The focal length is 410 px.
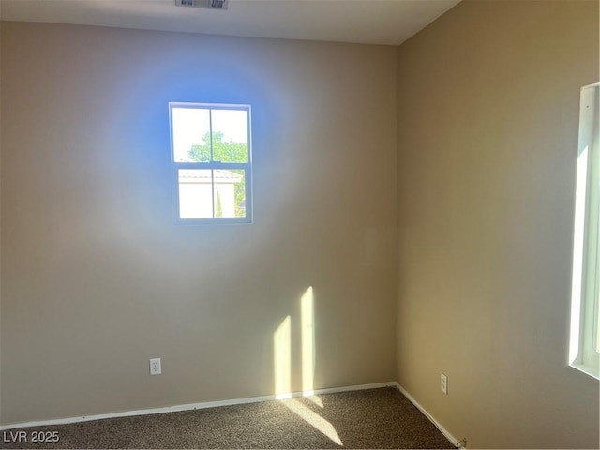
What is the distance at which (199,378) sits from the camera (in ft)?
9.27

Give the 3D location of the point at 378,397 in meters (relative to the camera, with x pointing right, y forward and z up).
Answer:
(0.57, 2.97, -1.25)

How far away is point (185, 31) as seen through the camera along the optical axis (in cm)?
262

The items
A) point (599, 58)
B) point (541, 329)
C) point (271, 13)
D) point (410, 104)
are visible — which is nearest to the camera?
point (599, 58)

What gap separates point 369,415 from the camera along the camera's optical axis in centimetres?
272

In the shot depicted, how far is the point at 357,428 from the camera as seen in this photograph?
8.42 ft

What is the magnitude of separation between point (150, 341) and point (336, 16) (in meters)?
2.37

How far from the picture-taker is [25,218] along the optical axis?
2.51 metres

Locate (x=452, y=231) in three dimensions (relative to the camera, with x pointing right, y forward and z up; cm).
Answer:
(88, 237, -4)

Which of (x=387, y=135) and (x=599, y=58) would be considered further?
(x=387, y=135)

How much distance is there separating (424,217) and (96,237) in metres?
2.12

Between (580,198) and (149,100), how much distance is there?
7.86ft

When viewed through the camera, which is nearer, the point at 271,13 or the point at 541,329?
the point at 541,329

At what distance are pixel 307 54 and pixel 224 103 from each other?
0.67m

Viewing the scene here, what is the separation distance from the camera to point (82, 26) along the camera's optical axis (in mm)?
2498

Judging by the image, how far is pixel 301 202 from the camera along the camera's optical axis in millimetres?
2877

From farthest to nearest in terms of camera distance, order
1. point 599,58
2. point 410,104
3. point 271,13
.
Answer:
point 410,104, point 271,13, point 599,58

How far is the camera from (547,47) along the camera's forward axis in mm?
1667

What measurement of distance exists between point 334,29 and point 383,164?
974 millimetres

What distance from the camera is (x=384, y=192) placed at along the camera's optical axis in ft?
9.87

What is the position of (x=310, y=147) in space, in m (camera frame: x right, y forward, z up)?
(0.08, 2.87, 0.54)

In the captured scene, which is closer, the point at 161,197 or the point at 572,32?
the point at 572,32

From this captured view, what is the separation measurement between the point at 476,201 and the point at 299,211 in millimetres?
1184
